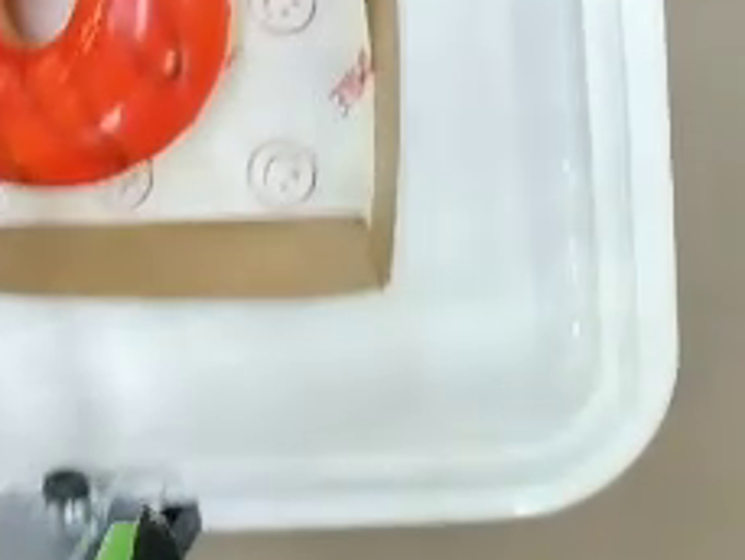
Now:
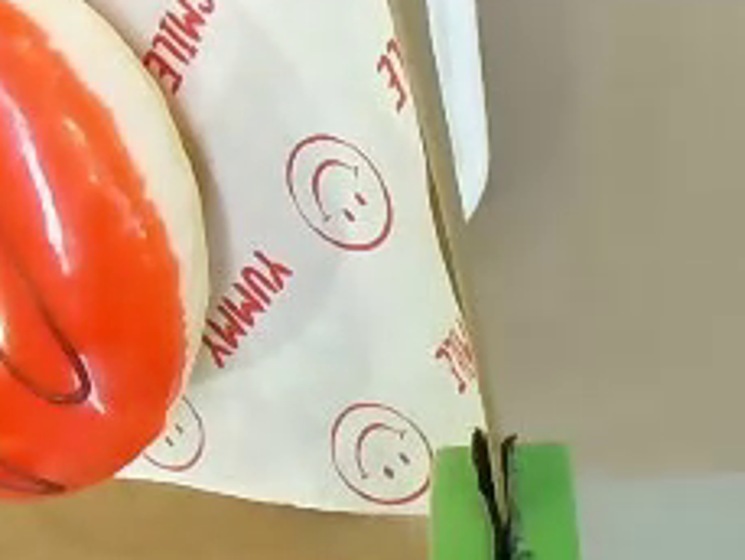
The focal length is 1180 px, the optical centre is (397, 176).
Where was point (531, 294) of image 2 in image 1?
[699, 526]
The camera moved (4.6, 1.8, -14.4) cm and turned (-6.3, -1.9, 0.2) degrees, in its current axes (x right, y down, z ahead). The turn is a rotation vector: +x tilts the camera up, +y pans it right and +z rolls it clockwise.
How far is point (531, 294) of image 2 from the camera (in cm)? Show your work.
Match in image 1: (699, 526)
Lens distortion: too large to triangulate
Estimated depth ≈ 48.3 cm
